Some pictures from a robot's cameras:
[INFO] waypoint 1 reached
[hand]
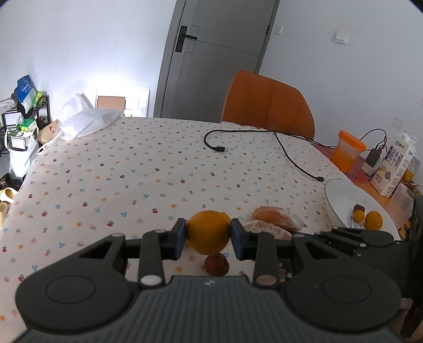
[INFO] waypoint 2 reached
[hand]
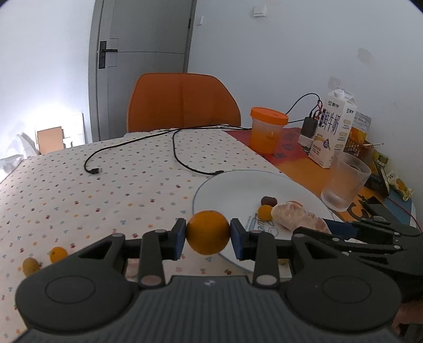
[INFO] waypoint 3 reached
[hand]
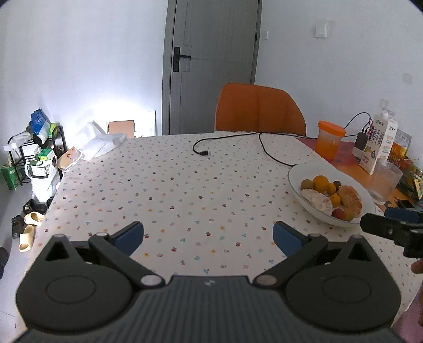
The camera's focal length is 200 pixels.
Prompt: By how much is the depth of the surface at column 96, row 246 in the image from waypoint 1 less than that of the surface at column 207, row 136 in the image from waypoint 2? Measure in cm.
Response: 46.2

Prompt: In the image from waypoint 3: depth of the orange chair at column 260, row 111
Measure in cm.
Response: 88.1

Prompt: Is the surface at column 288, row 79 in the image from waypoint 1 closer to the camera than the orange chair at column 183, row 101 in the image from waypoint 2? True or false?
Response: False.

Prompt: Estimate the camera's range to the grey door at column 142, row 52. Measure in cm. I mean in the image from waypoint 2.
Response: 131.8

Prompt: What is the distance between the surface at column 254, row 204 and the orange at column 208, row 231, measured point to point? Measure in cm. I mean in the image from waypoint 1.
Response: 15.8

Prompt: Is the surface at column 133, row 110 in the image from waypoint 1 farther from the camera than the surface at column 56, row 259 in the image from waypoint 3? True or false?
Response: True.

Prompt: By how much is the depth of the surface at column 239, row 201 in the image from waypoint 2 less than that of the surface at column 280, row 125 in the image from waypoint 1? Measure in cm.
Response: 51.2

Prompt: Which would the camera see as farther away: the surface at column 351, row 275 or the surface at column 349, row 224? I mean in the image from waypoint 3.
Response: surface at column 349, row 224

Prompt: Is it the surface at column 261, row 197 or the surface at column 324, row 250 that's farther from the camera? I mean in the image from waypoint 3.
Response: surface at column 261, row 197

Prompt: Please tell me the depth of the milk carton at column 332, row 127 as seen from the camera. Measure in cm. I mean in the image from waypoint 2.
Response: 42.9

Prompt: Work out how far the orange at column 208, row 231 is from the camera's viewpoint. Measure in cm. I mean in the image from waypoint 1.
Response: 13.4

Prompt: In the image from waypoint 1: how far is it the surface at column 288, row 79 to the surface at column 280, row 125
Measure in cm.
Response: 75.4

